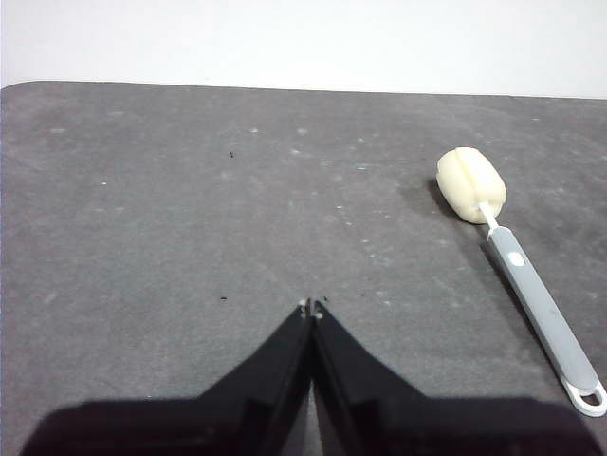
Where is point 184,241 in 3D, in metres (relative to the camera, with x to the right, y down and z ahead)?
(-0.105, 0.011, 0.357)

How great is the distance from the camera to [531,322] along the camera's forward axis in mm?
303

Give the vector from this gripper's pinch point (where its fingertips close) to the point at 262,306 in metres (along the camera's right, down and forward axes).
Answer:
(-0.035, 0.025, 0.178)

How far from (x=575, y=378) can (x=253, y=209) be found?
0.923 ft

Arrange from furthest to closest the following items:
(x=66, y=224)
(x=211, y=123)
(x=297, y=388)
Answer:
(x=211, y=123), (x=66, y=224), (x=297, y=388)

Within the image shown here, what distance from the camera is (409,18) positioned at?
696 millimetres

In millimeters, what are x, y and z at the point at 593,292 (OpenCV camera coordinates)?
(224, 50, 343)

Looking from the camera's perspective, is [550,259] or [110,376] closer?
[110,376]

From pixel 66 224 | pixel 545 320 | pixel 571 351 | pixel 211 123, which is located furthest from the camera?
pixel 211 123

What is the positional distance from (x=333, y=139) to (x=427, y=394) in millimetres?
389

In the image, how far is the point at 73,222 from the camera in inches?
14.50

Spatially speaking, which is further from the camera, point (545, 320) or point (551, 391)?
point (545, 320)

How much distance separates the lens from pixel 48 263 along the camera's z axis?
1.058 ft

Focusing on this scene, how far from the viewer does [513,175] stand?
1.704 feet

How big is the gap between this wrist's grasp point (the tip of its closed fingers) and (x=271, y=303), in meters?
0.185

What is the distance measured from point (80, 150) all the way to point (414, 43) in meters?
0.539

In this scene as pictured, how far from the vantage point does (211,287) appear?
31.3 cm

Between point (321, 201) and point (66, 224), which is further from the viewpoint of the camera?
point (321, 201)

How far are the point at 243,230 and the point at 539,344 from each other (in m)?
0.242

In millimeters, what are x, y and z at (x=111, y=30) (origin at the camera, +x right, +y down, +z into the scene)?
(-302, -300, 656)

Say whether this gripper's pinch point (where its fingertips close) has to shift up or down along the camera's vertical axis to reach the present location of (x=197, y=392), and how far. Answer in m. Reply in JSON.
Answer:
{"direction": "down", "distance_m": 0.062}

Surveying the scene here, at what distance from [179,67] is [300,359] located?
697mm

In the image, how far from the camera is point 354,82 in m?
0.746

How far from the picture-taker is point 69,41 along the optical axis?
25.85 inches

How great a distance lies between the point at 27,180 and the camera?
422 millimetres

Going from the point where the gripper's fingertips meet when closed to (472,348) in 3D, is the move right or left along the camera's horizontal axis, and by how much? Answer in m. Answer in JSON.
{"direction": "right", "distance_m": 0.105}

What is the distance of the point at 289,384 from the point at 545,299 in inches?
10.70
